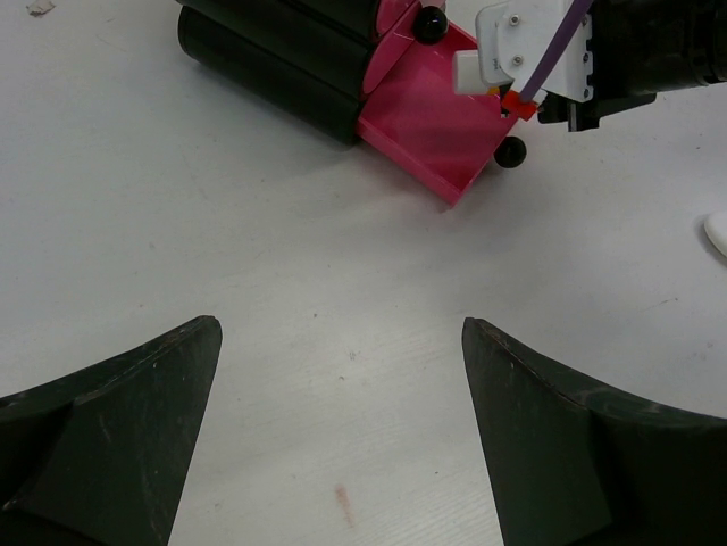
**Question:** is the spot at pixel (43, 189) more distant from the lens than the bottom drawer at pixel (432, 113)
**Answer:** nope

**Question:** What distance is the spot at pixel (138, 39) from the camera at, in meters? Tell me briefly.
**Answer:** In camera coordinates, the spot at pixel (138, 39) has a depth of 0.455 meters.

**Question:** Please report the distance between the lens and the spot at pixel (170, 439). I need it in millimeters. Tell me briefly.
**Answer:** The spot at pixel (170, 439) sits 114 millimeters from the camera.

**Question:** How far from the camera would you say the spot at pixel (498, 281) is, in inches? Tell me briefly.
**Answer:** From where the picture was taken, the spot at pixel (498, 281) is about 15.8 inches away.

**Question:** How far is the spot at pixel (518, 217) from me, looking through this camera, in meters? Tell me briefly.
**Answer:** The distance between the lens and the spot at pixel (518, 217) is 0.431 meters.

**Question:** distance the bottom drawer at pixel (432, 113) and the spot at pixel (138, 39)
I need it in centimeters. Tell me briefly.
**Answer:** The bottom drawer at pixel (432, 113) and the spot at pixel (138, 39) are 31.3 centimeters apart.

